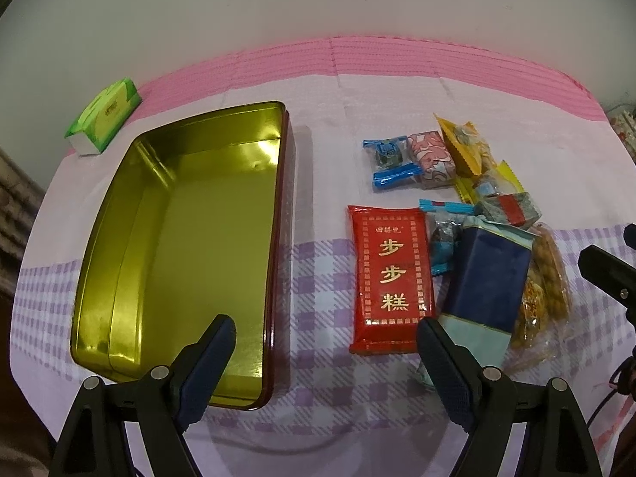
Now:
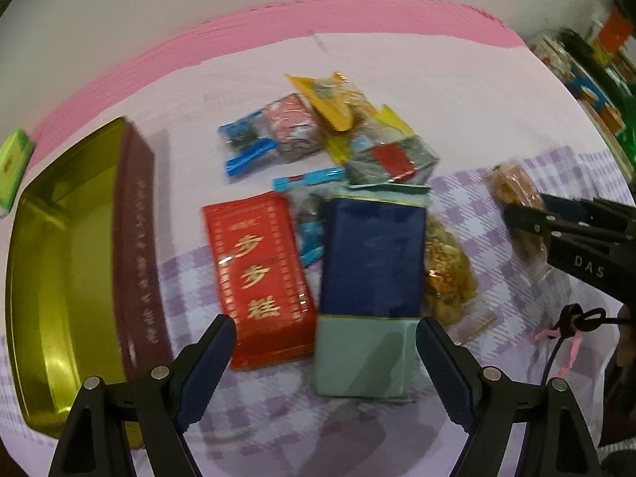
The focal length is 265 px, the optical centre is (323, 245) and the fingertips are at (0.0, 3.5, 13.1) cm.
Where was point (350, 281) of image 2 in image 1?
[473, 294]
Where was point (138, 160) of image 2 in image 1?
[290, 147]
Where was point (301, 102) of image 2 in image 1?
[442, 141]
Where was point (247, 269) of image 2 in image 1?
[387, 267]
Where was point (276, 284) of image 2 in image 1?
[409, 284]
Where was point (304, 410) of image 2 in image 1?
[402, 398]
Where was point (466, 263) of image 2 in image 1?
[545, 301]
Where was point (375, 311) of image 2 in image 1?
[485, 322]
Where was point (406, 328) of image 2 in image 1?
[502, 340]
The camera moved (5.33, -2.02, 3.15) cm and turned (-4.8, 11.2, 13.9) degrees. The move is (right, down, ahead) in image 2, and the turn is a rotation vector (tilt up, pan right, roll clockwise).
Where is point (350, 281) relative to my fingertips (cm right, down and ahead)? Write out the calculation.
Same point in image 1: (473, 294)
Lens distortion: too large to triangulate
Depth by eye ≈ 12.8 cm
Right of the camera = (x − centre x) × depth / focal length = (350 − 323) × 12.8 / 265 = 1.3 cm
Down from the camera = (y − centre y) × depth / focal length = (281 − 245) × 12.8 / 265 = 1.7 cm
Offset = (right, down, depth) − fingertips = (1.3, 1.7, 12.8) − (0.0, 3.5, 13.1) = (1.3, -1.8, -0.3) cm
Is that point where the fingertips would close? maybe
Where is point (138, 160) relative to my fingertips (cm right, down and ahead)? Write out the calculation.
Same point in image 1: (290, 147)
Lens distortion: too large to triangulate
Depth by eye ≈ 15.7 cm
Right of the camera ≈ -14.0 cm
Down from the camera ≈ -6.4 cm
Offset = (right, down, depth) − fingertips = (-14.0, -6.4, 15.7) − (0.0, 3.5, 13.1) = (-14.0, -9.9, 2.6) cm
Is that point where the fingertips would close? no
